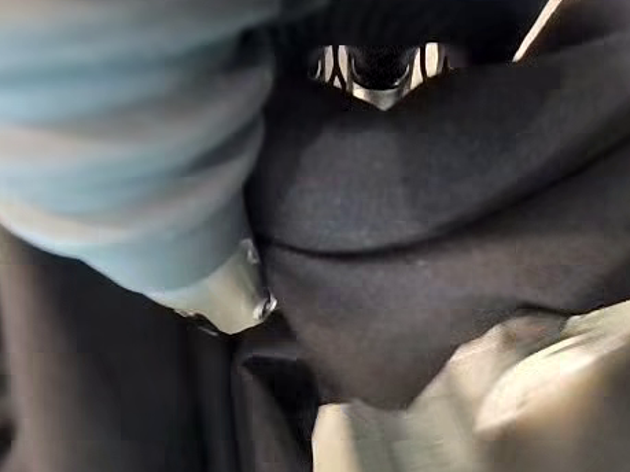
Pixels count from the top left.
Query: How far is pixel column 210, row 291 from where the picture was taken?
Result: Roughly 7.3 centimeters.
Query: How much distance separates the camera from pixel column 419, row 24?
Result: Roughly 7.3 centimeters.
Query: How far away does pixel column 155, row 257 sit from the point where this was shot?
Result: Roughly 6.5 centimeters.
